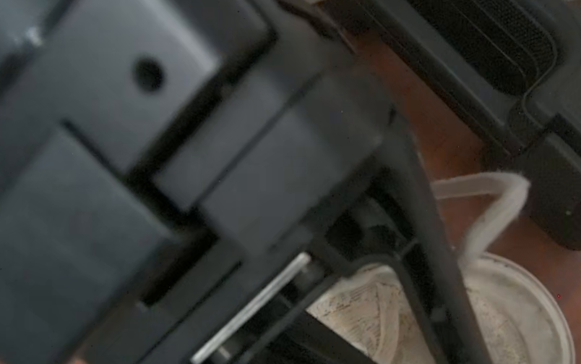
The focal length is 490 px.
**Question:** Quick one: depth of point (x=419, y=71)?
A: 236 mm B: 487 mm
**Answer:** A

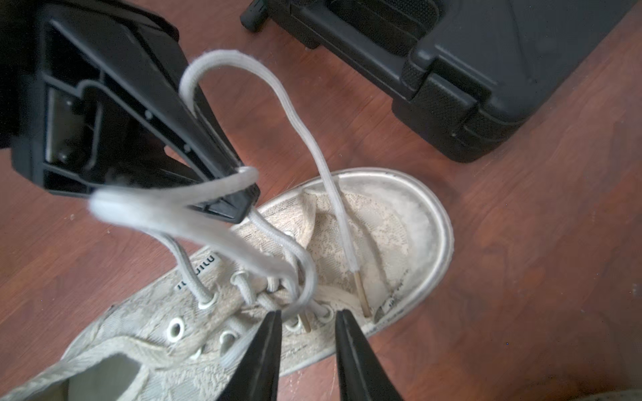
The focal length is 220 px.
**Question:** Quick one: depth of point (x=525, y=304)?
A: 141 mm B: 221 mm C: 90 mm
**Answer:** A

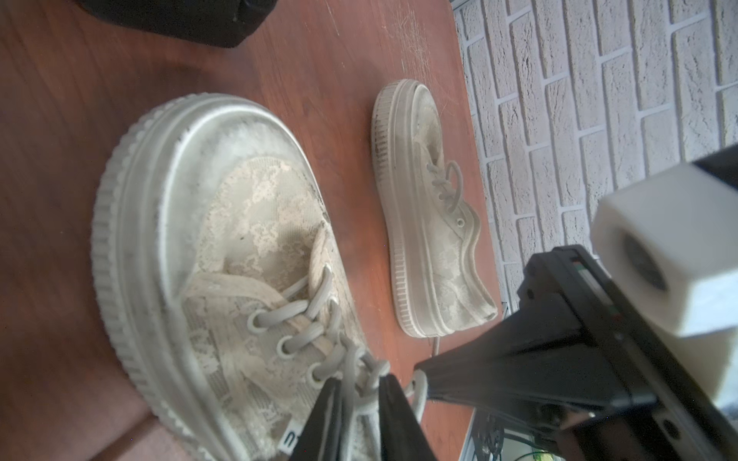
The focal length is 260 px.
**Question:** Quick one: depth of point (x=516, y=165)?
A: 1124 mm B: 621 mm C: 2035 mm
**Answer:** B

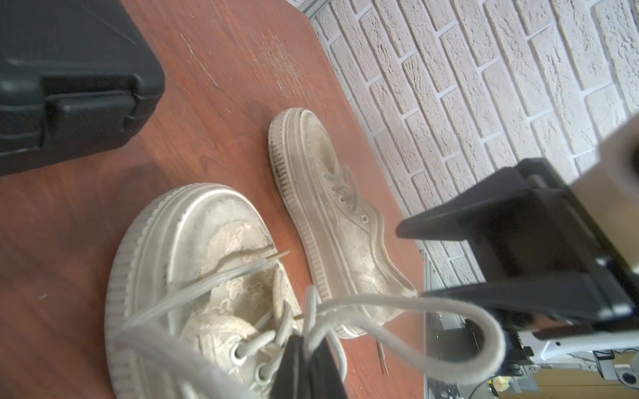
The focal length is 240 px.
**Question:** Quick one: depth of point (x=309, y=149)?
A: 258 mm B: 980 mm C: 503 mm
**Answer:** A

